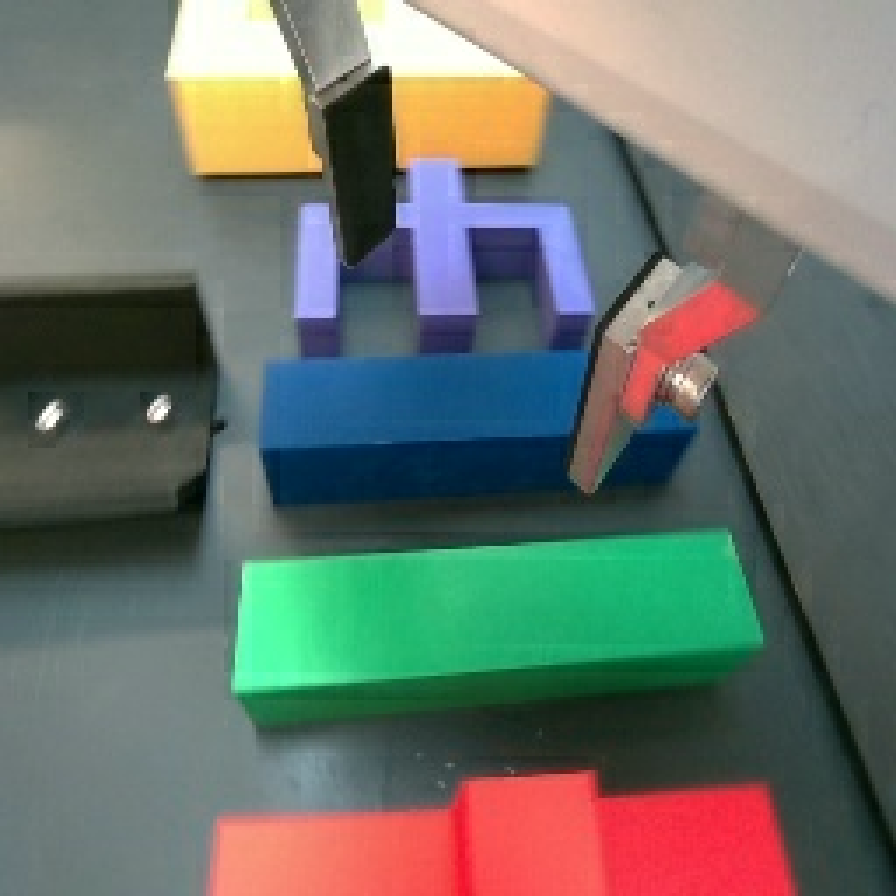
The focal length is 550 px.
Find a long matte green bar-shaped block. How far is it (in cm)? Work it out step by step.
Pixel: (320, 638)
Endpoints: (236, 645), (749, 608)
Size in pixels = sqrt((749 - 236)**2 + (645 - 608)**2) = 514 px
Actual size ~ 19.7 cm
Distance from the camera = focal length * actual size / size in pixels = 550 * 19.7 / 514 = 21.1 cm
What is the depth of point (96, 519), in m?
0.250
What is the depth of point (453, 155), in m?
0.369
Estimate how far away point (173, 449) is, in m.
0.262
